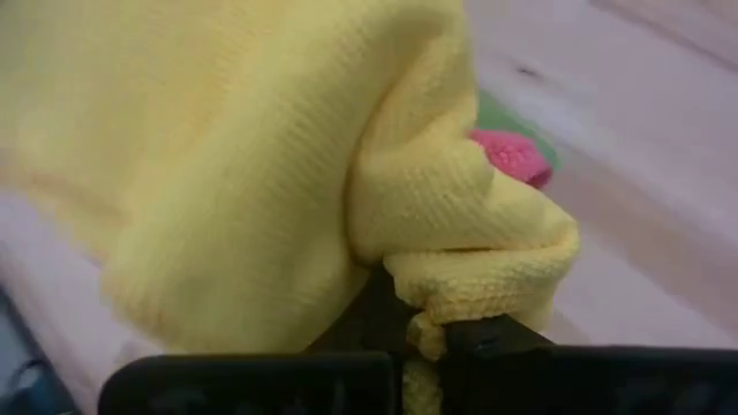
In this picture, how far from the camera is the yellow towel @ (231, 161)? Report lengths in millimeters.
Its depth is about 67 millimeters.

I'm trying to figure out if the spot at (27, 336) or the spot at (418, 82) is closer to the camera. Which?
I'd say the spot at (418, 82).

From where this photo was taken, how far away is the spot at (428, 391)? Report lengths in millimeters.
That's 72 millimeters.

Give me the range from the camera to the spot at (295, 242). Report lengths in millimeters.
Looks like 72 millimeters.

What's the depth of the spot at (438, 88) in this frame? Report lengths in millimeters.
Depth: 72 millimeters.

